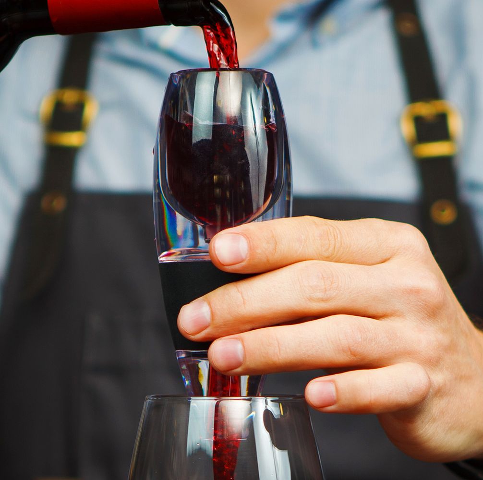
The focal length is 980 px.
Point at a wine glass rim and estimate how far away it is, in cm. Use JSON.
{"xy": [225, 398], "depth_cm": 35.0}
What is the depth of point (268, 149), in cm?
37.9
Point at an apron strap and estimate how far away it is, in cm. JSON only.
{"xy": [59, 162], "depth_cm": 74.7}
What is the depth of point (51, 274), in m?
0.74
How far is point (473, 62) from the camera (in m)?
0.77
